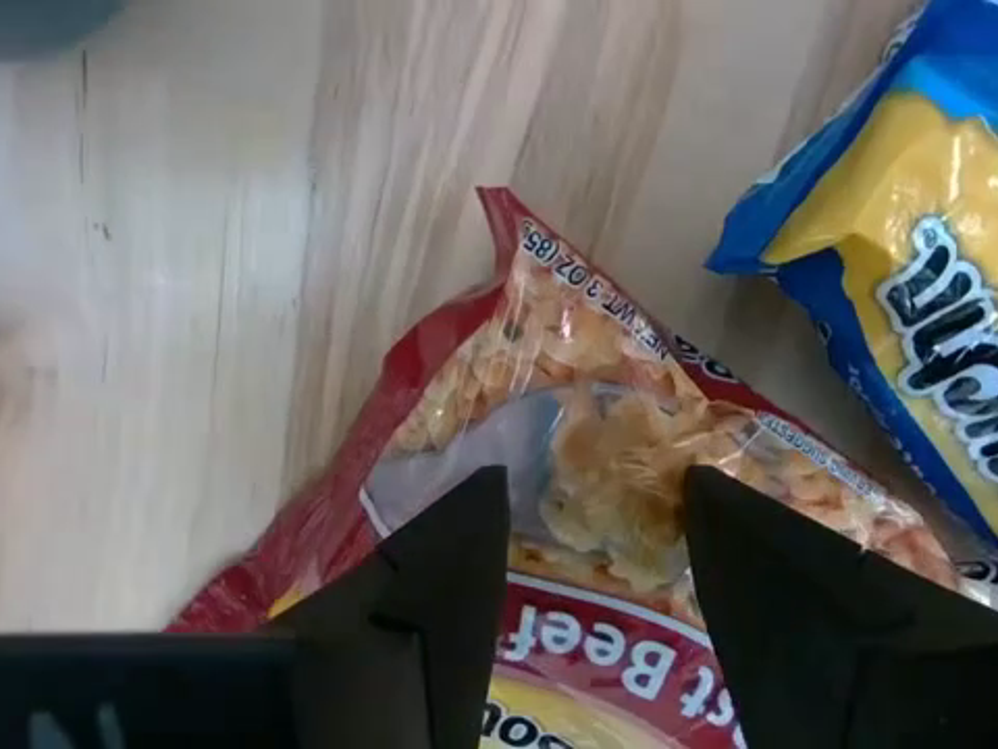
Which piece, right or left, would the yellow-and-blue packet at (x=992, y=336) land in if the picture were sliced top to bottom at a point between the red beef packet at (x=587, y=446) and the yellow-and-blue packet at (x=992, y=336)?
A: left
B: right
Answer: B
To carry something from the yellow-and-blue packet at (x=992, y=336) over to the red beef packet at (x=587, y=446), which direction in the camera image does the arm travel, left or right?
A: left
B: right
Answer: A
